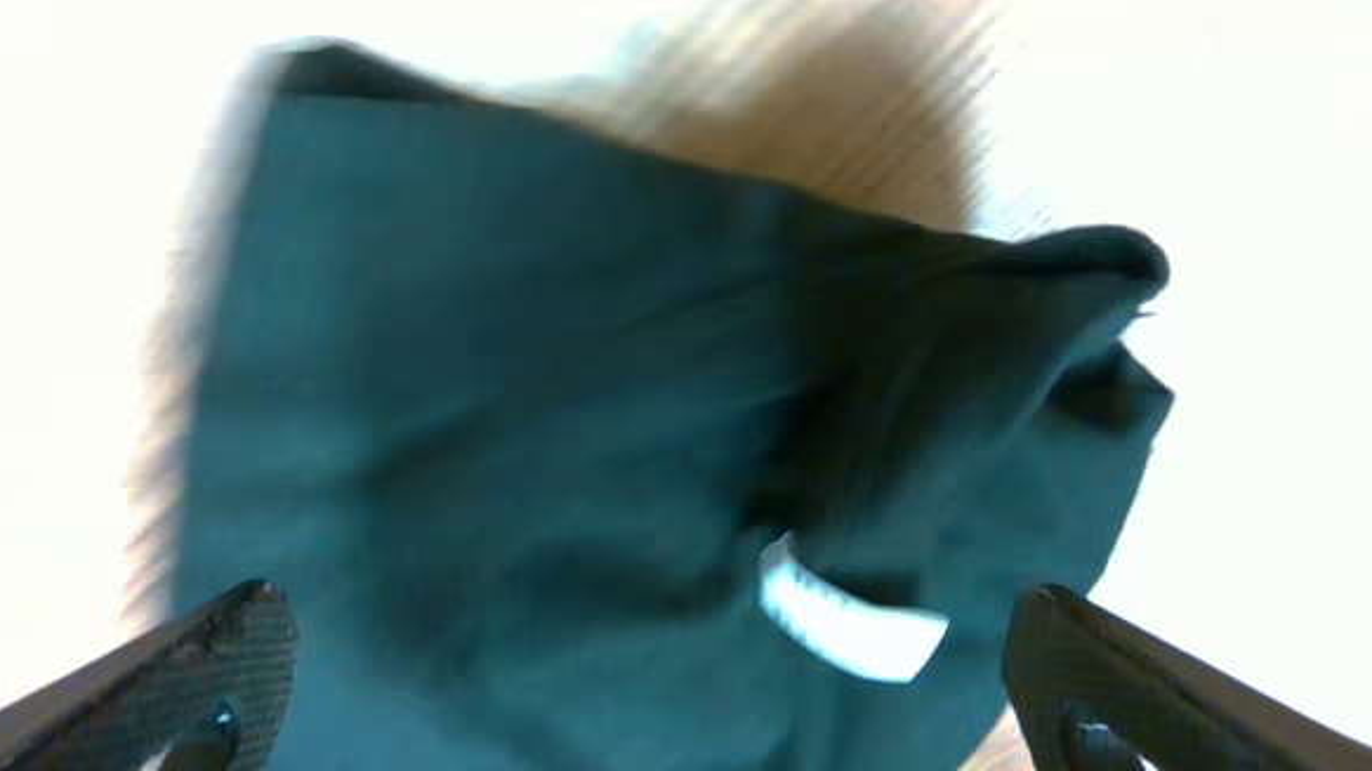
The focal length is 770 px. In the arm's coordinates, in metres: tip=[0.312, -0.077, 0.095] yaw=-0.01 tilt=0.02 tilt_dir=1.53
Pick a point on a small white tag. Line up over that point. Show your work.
Small white tag: pixel (873, 640)
Going straight down, the gripper lands at: (650, 376)
Gap right in the picture ≈ 0.043 m
Gap up in the picture ≈ -0.041 m
Picture right, in the arm's axes = (cos(yaw), sin(yaw)) = (cos(-0.01), sin(-0.01)) = (1.000, -0.010)
Picture up, in the arm's axes = (-sin(yaw), cos(yaw)) = (0.010, 1.000)
Move = gap right × picture right + gap up × picture up = 0.043 × (1.000, -0.010) + (-0.041) × (0.010, 1.000) = (0.043, -0.041) m
New position = tip + move = (0.312, -0.077) + (0.043, -0.041) = (0.355, -0.118) m
Distance to move = √(0.043² + (-0.041)²) = 0.059 m
Lined up before moving (within 0.02 m)? 0.059 ≥ 0.02, so no
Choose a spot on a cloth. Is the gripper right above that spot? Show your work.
Cloth: pixel (585, 366)
Going straight down, the gripper lands at: (650, 376)
Gap right in the picture ≈ -0.014 m
Gap up in the picture ≈ 0.001 m
Picture right, in the arm's axes = (cos(yaw), sin(yaw)) = (cos(-0.01), sin(-0.01)) = (1.000, -0.010)
Picture up, in the arm's axes = (-sin(yaw), cos(yaw)) = (0.010, 1.000)
Move = gap right × picture right + gap up × picture up = -0.014 × (1.000, -0.010) + 0.001 × (0.010, 1.000) = (-0.014, 0.001) m
New position = tip + move = (0.312, -0.077) + (-0.014, 0.001) = (0.298, -0.076) m
Distance to move = √((-0.014)² + 0.001²) = 0.014 m
Lined up (within 0.02 m)? 0.014 < 0.02, so yes
